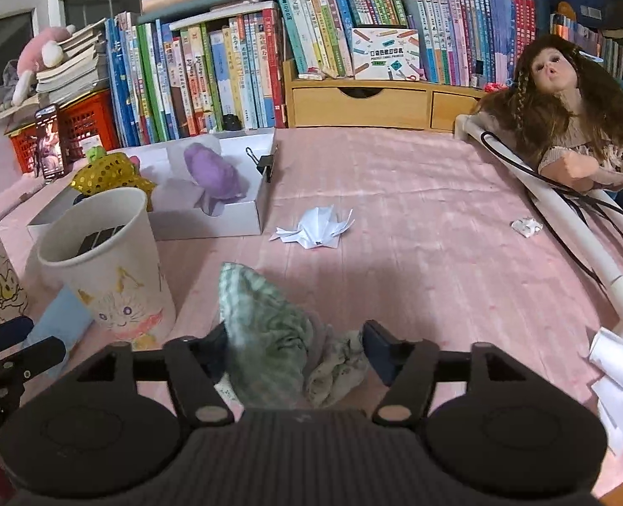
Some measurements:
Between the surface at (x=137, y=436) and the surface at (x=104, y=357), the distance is 38 millimetres.
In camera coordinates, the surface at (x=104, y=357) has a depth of 71 millimetres.
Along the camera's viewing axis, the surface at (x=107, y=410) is 49 millimetres out.
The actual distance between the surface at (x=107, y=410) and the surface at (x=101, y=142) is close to 664 millimetres.
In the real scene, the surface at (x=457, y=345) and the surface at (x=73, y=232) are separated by 254 millimetres, point to point.
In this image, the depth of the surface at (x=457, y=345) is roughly 175 millimetres.
